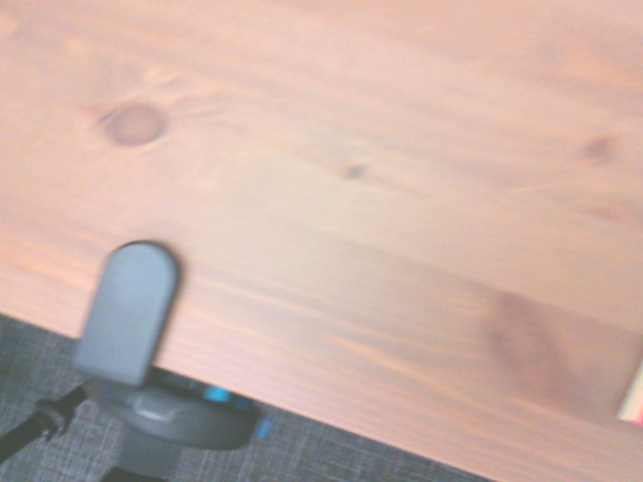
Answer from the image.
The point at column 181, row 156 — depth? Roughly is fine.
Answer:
30 cm
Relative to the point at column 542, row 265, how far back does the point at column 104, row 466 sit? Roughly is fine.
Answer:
76 cm
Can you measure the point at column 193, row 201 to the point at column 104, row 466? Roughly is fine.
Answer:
91 cm
